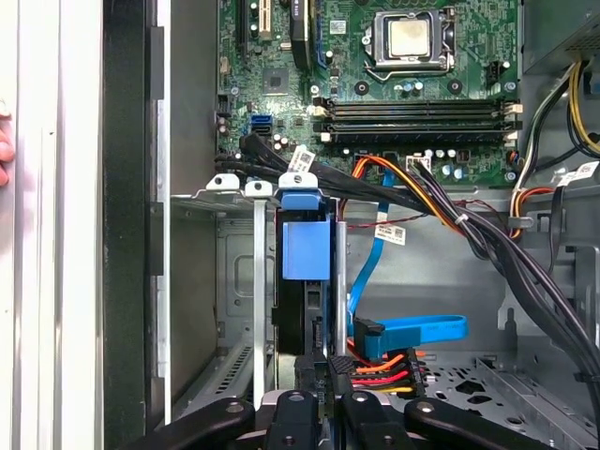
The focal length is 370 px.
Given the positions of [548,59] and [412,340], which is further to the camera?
[548,59]

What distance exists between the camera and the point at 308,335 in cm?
17.4

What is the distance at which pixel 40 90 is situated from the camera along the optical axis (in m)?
0.346

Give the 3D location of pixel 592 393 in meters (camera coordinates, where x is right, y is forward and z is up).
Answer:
(0.149, 0.186, -0.083)

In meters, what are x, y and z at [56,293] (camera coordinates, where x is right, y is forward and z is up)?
(-0.228, 0.346, -0.060)

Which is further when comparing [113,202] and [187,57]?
[187,57]

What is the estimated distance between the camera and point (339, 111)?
30.1 cm

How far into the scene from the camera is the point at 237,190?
0.560 feet

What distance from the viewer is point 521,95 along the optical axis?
30.9cm

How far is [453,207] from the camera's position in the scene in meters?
0.248

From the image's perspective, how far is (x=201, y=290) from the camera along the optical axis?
0.279 m

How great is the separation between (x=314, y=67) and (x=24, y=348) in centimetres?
37.1

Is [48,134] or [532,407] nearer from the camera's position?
[532,407]

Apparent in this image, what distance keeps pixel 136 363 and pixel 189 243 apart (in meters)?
0.110

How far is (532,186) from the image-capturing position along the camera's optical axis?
11.91 inches

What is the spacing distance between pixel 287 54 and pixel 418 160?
14.3 centimetres

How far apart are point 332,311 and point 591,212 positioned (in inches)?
6.63

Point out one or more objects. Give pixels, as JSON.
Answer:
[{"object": "grey drive cage", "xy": [253, 281]}]
